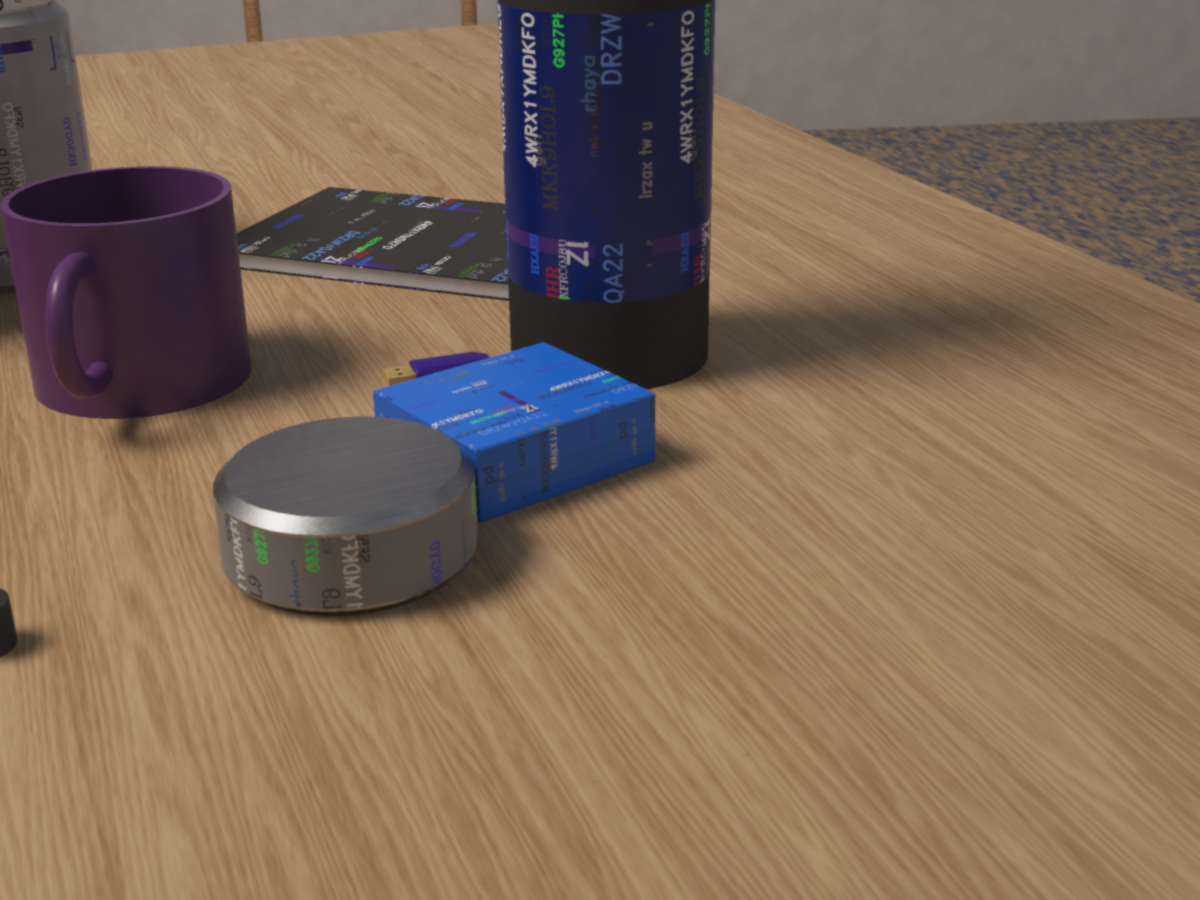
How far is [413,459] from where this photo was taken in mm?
508

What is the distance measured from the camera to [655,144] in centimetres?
60.8

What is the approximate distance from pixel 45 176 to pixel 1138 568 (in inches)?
21.38

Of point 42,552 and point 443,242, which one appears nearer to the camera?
point 42,552

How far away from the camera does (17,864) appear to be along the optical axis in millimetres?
379

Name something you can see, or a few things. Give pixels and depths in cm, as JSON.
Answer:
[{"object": "can", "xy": [346, 515], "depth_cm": 47.1}, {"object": "book", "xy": [385, 242], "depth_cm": 81.3}]

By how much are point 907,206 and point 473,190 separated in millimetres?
261

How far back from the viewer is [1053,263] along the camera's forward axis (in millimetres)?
799

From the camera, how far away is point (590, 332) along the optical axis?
0.638m

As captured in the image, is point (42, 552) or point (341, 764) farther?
point (42, 552)

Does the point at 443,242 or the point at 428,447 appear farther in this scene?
the point at 443,242

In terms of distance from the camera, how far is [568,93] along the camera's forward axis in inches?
23.56

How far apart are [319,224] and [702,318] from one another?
0.278 m

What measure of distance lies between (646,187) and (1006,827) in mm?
313

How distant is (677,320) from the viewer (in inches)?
25.44

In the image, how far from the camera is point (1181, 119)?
4208mm

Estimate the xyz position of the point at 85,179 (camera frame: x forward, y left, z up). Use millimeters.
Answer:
(669, 224, 118)

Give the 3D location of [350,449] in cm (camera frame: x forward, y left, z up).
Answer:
(51.5, 8.3, 0.0)
